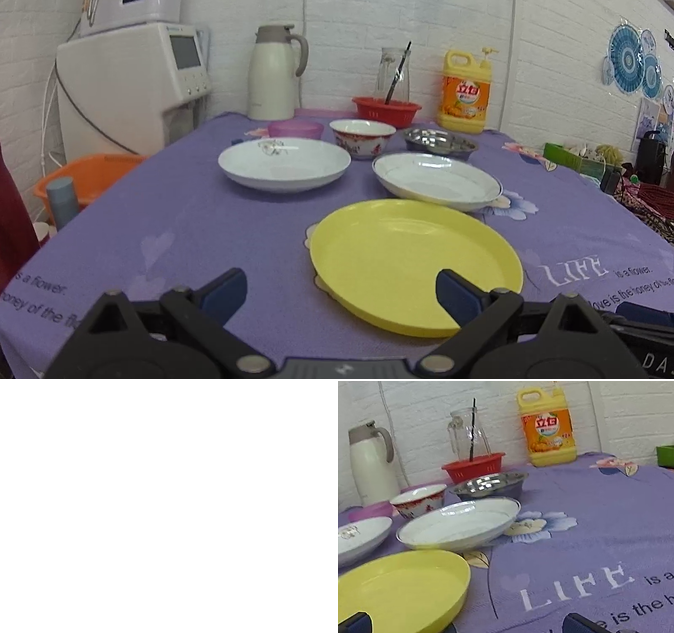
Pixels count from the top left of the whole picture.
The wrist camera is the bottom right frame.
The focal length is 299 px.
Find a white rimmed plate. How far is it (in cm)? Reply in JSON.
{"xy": [459, 526], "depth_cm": 44.1}
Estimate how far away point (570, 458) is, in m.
0.79
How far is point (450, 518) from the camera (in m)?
0.47
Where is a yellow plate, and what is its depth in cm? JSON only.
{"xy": [390, 597], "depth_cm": 29.5}
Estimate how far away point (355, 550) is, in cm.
39.5
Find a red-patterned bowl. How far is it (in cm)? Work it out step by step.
Position in the image: (419, 500)
Edge pixels: (395, 510), (446, 490)
Apparent span = √((446 - 395)² + (510 - 490)²) = 55 px
Physical span ≈ 9.7 cm
Depth = focal length × physical span / apparent span = 299 × 9.7 / 55 = 52.7 cm
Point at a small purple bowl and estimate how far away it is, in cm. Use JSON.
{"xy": [372, 512], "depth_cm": 54.6}
